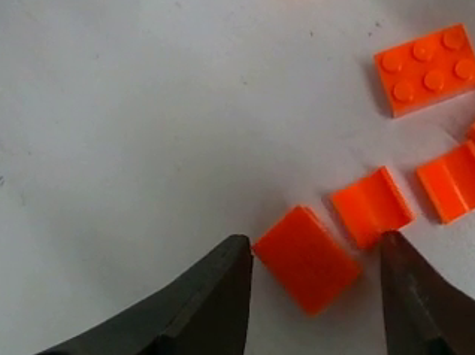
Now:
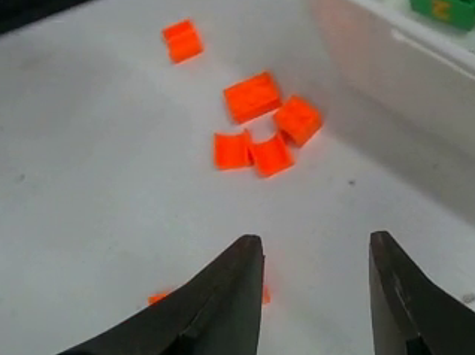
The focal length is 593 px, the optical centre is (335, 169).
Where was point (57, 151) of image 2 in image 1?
[59, 135]
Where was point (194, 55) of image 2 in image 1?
out of view
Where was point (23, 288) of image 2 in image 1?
out of view
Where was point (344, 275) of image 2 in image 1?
out of view
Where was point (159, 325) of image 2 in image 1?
on the gripper
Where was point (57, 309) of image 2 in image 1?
out of view
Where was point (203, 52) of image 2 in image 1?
out of view
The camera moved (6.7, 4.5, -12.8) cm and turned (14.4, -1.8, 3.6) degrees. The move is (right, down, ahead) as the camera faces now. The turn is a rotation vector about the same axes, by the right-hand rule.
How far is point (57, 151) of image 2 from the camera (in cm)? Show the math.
Match in image 1: (59, 135)
Lens distortion: small
Corrected for the turn = (59, 135) rotated by (-14.4, 1.8, -3.6) degrees = (79, 302)
Disparity in y = 302 - 151 = 151 px
Pixels from centre = 302 - 169 = 133 px
Depth = (focal length · move down - pixels from centre · move ahead) / disparity = (593 · 4.5 - 133 · (-12.8)) / 151 = (2668.5 - (-1702.4)) / 151 = 4370.9 / 151 = 28.9 cm
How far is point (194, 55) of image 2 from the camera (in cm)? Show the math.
Match in image 1: out of view, so can't triangulate
Estimated depth ≈ 29.6 cm
